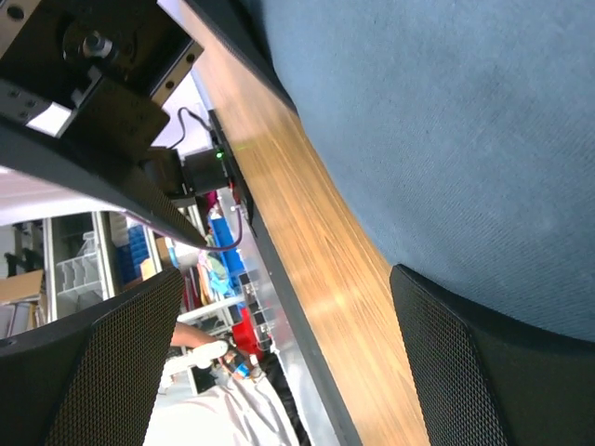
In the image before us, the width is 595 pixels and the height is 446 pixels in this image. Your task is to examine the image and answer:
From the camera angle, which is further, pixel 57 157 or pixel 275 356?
pixel 275 356

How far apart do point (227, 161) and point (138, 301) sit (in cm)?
43.7

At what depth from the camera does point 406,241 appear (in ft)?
0.422

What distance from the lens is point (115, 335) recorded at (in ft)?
0.318

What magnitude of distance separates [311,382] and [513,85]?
0.509 metres

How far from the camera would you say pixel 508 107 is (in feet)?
0.235

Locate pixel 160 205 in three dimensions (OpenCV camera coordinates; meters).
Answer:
(-0.076, -0.011, 0.201)

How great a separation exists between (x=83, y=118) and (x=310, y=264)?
0.187 metres

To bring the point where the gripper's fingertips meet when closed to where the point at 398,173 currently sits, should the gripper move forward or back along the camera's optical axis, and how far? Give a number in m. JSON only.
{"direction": "back", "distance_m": 0.033}

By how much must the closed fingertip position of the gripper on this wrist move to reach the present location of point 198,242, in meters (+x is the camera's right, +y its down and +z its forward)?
(-0.050, -0.010, 0.053)

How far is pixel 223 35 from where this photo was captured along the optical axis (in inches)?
6.46

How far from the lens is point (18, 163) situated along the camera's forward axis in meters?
0.160

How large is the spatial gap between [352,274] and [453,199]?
0.122 meters

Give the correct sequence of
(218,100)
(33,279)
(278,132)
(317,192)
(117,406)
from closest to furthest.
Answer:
1. (117,406)
2. (317,192)
3. (278,132)
4. (218,100)
5. (33,279)

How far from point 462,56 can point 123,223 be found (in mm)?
2894

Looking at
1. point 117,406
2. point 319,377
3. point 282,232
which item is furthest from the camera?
point 319,377

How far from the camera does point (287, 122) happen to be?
23.4cm

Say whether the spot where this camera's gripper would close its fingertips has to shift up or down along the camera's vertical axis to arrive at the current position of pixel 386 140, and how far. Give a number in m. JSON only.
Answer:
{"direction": "up", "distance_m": 0.046}

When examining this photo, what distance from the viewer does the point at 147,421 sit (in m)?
0.116

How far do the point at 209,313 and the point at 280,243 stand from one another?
1887mm

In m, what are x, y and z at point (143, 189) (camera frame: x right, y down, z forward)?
(-0.087, -0.021, 0.205)

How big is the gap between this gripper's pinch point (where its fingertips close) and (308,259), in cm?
15.4

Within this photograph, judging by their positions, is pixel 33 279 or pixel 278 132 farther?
pixel 33 279

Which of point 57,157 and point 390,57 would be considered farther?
point 57,157

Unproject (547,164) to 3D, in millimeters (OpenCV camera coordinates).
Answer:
(47, -11, 68)

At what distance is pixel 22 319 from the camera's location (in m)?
2.366

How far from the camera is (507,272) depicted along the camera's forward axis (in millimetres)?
88
